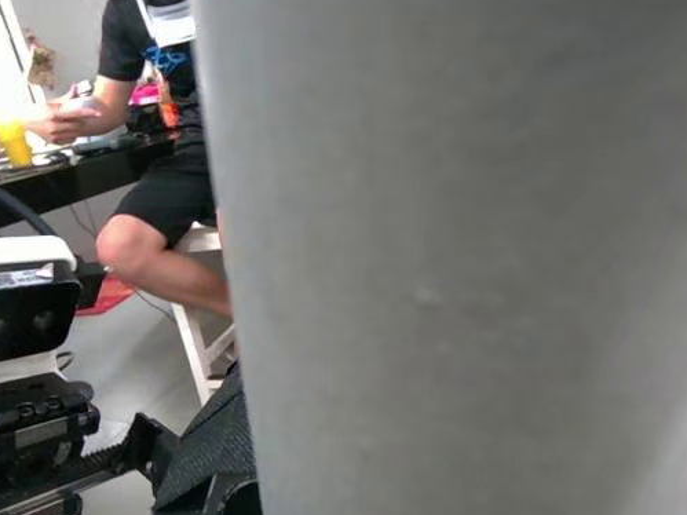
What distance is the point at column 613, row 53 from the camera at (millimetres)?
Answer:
42 mm.
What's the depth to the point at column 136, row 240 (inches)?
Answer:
42.4 in.
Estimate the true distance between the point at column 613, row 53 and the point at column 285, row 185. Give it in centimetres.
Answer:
2.9 cm.
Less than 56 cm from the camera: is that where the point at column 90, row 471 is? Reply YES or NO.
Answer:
YES.
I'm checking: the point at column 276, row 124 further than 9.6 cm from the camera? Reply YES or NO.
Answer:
NO.
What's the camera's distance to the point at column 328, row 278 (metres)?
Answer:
0.051 m.
